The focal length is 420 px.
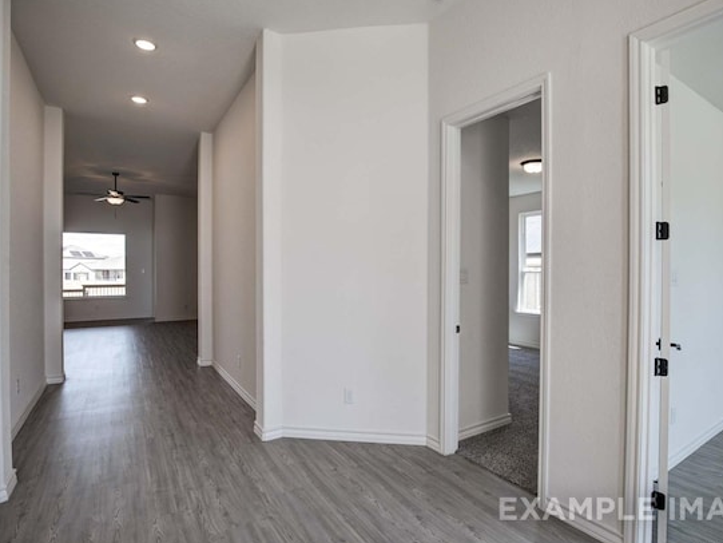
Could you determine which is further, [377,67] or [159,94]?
[159,94]

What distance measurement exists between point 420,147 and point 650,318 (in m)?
1.93

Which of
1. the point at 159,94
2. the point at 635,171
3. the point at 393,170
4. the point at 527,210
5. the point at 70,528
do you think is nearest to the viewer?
the point at 635,171

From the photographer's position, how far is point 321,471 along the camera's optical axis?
2.76 metres

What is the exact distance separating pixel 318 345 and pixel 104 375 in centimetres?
363

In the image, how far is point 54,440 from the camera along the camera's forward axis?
3339 millimetres

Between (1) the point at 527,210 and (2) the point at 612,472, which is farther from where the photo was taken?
(1) the point at 527,210

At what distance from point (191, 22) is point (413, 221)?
2196 mm

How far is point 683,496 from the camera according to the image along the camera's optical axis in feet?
7.95

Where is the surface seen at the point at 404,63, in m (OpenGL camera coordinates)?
(0.33, 1.57, -3.15)

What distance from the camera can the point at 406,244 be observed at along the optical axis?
3.13 meters

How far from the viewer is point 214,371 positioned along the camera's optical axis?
559 cm

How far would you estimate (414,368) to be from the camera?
123 inches

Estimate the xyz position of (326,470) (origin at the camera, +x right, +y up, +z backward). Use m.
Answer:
(-0.22, -1.30, -2.78)

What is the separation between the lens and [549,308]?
7.23 feet

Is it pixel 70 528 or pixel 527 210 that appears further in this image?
pixel 527 210

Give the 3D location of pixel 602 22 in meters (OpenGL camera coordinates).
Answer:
(1.15, 1.19, -1.95)

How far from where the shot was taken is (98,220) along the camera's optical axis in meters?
10.2

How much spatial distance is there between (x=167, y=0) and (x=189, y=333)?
6.91 m

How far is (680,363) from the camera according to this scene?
286 centimetres

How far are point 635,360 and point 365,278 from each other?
1855 millimetres

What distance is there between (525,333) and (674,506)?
18.2 feet

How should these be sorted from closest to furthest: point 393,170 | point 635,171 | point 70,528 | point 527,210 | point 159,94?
point 635,171, point 70,528, point 393,170, point 159,94, point 527,210
